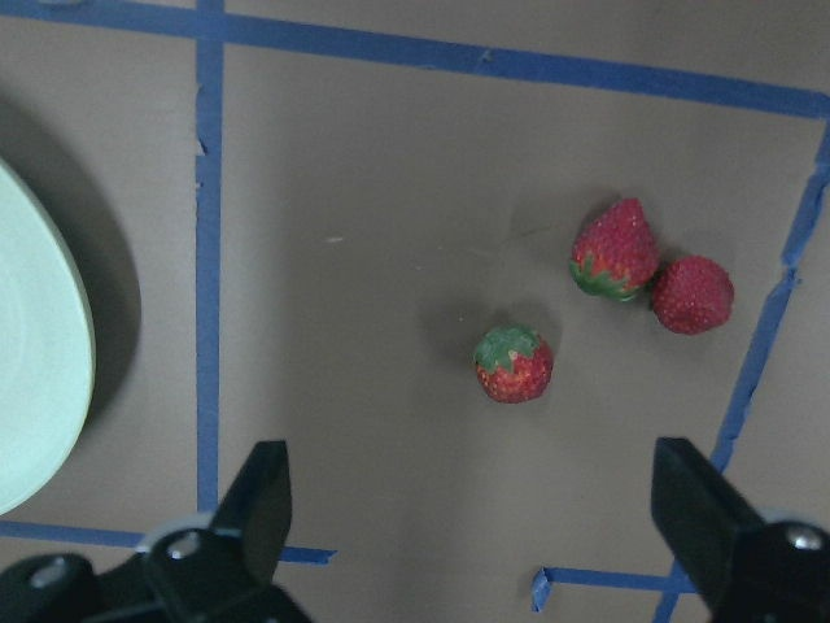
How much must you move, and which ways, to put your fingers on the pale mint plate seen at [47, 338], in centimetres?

Left 16.5 centimetres, then up 1.0 centimetres, then forward 8.3 centimetres.

